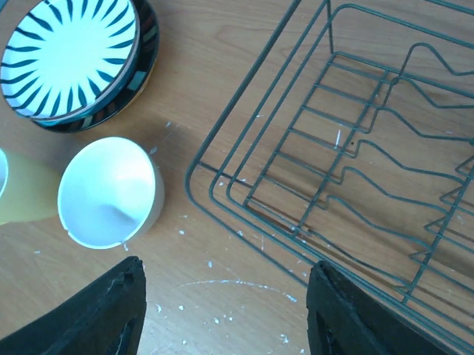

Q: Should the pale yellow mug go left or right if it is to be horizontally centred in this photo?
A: right
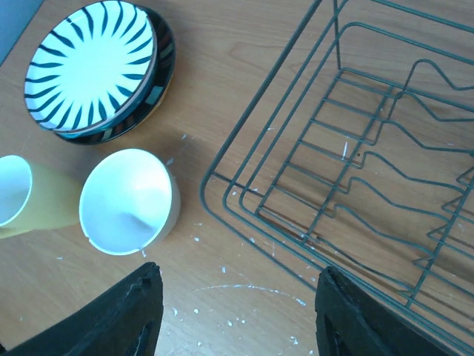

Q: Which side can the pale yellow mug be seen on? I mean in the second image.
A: left
